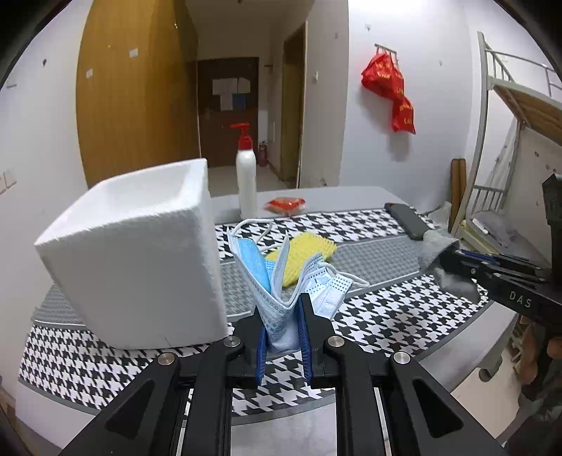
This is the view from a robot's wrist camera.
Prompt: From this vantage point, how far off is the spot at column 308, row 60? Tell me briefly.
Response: I'd estimate 1.45 meters.

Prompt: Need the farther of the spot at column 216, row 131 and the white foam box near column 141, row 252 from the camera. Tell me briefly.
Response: The spot at column 216, row 131, by depth.

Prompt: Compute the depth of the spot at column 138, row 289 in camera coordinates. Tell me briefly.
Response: I'd estimate 0.15 meters.

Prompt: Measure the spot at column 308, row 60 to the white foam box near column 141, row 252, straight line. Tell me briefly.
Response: They're about 2.19 meters apart.

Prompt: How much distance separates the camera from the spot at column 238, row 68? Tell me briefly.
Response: Roughly 2.70 meters.

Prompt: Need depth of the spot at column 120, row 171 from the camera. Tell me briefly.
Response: Roughly 1.09 meters.

